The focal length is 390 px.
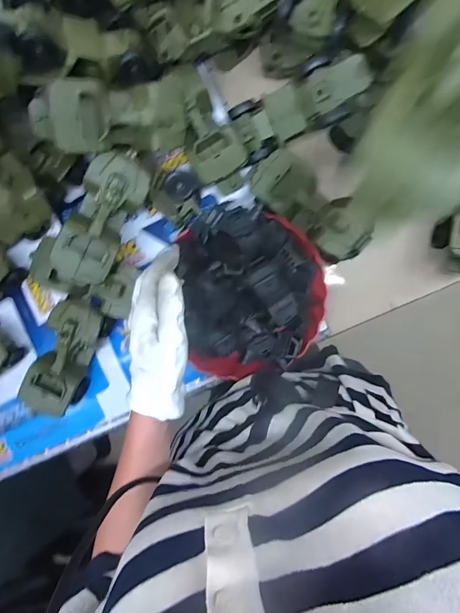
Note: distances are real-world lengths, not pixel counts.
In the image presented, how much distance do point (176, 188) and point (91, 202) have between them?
0.118m

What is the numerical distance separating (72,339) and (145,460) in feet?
0.798

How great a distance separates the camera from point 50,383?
1.854ft

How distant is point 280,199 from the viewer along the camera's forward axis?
0.550m

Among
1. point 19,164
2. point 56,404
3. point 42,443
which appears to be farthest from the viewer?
point 42,443

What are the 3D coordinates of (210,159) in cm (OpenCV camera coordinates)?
(-2.8, -21.5, 55.6)

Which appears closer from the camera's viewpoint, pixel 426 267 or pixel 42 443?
pixel 426 267

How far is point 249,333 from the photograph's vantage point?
0.547 metres

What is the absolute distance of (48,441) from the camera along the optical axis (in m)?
0.648

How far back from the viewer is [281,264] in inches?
20.54

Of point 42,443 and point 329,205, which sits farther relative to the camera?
point 42,443

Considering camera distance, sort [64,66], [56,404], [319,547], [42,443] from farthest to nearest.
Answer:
[42,443]
[56,404]
[64,66]
[319,547]

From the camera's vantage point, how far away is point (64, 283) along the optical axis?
22.08 inches

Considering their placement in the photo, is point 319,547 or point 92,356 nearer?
point 319,547

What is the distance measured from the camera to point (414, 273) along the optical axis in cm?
59.0

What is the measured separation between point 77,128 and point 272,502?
0.444m

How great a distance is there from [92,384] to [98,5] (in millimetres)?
534

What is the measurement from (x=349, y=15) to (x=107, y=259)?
40.4 cm

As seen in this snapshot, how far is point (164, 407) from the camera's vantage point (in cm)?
37.4

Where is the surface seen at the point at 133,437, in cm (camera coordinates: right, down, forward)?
(-9.6, 13.0, 38.4)

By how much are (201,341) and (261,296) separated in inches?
4.48

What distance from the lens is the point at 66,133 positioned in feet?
1.452

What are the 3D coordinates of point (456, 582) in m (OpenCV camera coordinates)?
(0.105, 0.128, 0.185)
